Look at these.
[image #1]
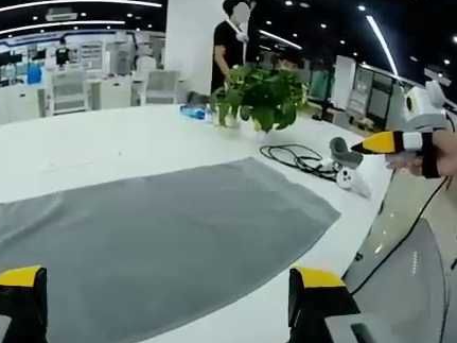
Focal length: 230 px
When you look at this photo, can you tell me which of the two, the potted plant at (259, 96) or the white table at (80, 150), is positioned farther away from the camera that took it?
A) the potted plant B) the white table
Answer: A
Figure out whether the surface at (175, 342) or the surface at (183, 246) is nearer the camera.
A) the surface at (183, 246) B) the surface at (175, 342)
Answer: B
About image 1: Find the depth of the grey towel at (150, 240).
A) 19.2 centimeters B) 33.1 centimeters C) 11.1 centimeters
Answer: B
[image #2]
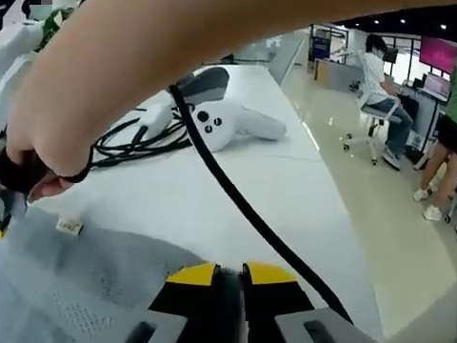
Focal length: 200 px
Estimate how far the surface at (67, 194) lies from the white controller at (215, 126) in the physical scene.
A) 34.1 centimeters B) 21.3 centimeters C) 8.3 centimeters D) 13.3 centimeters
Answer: B
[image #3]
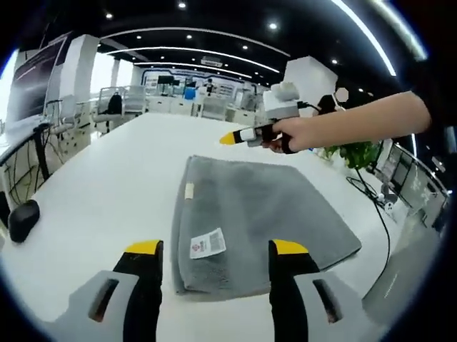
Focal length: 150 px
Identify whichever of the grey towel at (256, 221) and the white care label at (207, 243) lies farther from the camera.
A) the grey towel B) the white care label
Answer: A
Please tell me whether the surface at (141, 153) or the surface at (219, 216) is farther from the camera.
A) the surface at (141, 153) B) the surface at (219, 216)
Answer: A
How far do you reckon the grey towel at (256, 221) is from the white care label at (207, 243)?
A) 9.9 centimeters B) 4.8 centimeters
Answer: A
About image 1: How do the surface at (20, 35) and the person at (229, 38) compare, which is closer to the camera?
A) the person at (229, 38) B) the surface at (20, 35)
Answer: A
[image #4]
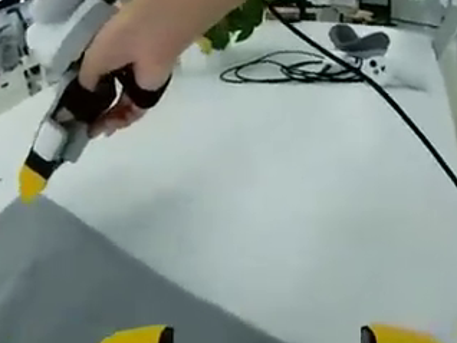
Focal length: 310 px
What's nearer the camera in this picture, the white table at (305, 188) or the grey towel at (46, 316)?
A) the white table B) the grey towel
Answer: B
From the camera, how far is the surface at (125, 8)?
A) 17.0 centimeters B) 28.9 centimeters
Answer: A
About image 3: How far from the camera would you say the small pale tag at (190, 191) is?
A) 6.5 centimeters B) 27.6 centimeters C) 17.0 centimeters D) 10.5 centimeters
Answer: B
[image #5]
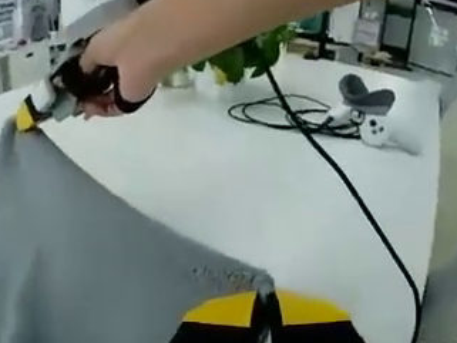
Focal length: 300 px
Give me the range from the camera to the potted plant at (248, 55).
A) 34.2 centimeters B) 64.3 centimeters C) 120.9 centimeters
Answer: B
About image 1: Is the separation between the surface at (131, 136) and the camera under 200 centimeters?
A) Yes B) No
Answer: A
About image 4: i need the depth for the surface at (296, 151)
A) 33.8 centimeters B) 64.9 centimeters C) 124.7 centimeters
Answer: A
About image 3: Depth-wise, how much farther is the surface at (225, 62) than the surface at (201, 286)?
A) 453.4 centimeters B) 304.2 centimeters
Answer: A
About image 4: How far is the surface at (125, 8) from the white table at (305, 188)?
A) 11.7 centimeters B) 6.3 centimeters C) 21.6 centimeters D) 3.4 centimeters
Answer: C
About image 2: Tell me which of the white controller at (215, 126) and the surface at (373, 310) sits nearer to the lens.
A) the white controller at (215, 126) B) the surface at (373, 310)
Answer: B
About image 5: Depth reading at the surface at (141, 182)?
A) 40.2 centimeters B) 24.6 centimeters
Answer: A
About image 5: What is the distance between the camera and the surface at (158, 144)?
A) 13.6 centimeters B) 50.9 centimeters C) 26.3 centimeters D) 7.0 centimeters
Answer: B
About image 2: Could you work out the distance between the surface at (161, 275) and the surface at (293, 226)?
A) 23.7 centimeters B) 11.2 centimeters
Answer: B
